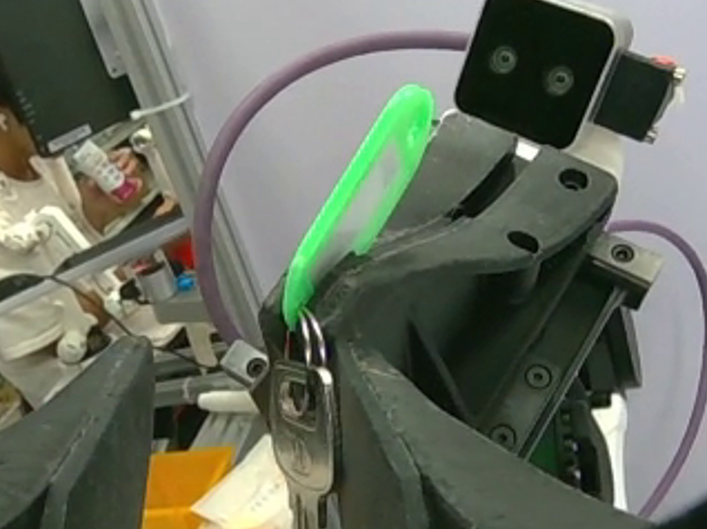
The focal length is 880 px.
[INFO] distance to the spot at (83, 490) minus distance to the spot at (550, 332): -148 millimetres.
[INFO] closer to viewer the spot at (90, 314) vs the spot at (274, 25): The spot at (274, 25).
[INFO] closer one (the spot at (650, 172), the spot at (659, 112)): The spot at (659, 112).
